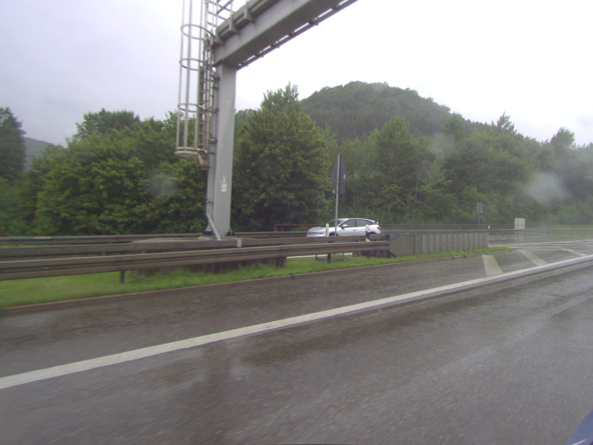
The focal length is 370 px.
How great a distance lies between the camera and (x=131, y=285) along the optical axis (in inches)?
293

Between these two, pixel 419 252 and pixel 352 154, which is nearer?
pixel 419 252

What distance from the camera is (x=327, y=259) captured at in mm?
12278

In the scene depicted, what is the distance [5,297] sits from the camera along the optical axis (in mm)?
6315

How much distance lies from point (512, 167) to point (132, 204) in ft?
146

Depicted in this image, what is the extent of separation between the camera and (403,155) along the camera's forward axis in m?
49.0

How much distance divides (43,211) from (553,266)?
2512 cm

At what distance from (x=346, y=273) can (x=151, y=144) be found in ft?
66.7

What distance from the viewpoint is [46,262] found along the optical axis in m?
6.83

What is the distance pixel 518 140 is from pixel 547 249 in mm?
46651

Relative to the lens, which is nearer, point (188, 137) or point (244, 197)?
point (188, 137)

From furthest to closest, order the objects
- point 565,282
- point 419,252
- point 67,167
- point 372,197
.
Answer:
point 372,197
point 67,167
point 419,252
point 565,282

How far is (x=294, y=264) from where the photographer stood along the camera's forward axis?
11.3 m

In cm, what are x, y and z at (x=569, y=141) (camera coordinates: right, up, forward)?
(5326, 1519, 6912)

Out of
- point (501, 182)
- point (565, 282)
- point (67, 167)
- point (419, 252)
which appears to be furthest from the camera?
point (501, 182)

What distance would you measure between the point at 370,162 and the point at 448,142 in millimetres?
11013

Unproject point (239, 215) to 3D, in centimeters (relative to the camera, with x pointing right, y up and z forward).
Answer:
(-394, 48, 2587)

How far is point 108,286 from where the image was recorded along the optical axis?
736 cm

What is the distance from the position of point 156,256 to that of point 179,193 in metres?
15.8

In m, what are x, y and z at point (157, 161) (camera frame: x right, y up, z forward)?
(-10.34, 4.36, 28.00)

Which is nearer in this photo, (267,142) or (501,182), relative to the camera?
(267,142)

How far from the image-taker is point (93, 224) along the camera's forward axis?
22.3 meters

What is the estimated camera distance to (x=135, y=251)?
25.8 ft
